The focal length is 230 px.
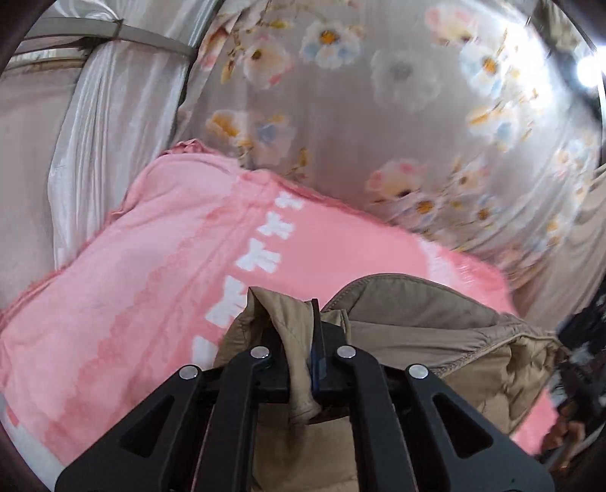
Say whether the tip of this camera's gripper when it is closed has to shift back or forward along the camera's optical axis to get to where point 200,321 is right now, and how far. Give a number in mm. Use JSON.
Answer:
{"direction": "forward", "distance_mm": 227}

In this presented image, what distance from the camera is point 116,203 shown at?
448 millimetres

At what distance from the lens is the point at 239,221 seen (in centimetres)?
61.3

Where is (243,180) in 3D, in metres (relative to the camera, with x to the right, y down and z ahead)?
(-0.190, -0.208, 0.709)

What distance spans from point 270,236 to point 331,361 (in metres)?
0.554

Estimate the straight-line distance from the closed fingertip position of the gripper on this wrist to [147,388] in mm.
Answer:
292

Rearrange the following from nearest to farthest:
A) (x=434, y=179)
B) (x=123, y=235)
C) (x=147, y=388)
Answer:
(x=147, y=388)
(x=123, y=235)
(x=434, y=179)

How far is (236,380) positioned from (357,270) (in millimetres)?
589

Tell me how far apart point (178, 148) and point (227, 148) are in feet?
0.546

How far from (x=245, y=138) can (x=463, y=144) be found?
2.393 feet

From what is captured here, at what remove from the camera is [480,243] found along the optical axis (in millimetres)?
840

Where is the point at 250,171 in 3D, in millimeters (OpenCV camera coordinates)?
(-179, -254, 752)

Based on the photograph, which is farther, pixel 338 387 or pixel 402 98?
pixel 402 98

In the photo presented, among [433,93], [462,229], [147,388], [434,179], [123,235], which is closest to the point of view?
[147,388]

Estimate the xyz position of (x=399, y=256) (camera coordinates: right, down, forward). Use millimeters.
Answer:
(325, 37, 738)

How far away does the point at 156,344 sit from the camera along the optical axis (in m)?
0.288

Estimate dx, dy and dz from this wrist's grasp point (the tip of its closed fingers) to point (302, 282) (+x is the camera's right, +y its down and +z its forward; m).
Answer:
(-0.001, 0.048, 0.397)

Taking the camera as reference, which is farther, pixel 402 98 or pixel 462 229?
pixel 462 229

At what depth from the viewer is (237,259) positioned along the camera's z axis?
0.511 meters

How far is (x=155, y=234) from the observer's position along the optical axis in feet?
1.527

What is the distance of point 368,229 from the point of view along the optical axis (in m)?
0.793

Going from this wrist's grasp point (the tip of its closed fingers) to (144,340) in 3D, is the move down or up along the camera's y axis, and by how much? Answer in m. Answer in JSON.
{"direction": "down", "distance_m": 0.115}

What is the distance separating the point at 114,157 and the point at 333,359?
1.976ft

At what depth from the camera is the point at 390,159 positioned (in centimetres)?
65.4

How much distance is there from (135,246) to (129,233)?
4.5cm

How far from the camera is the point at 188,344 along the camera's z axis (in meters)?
0.315
